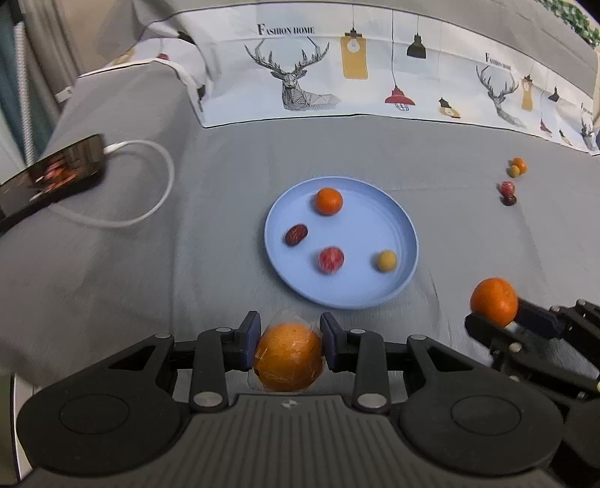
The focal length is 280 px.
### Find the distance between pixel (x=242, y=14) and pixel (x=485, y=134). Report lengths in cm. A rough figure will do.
The distance is about 63 centimetres.

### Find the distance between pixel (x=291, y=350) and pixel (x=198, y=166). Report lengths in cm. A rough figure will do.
The distance is about 40 centimetres.

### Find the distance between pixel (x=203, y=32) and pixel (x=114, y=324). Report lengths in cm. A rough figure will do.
The distance is about 57 centimetres.

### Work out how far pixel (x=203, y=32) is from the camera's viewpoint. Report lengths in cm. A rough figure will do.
About 43 centimetres.

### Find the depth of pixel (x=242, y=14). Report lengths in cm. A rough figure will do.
The camera is 43 centimetres from pixel (x=242, y=14).

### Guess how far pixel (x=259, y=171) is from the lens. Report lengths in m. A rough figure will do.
Its depth is about 0.44 metres.

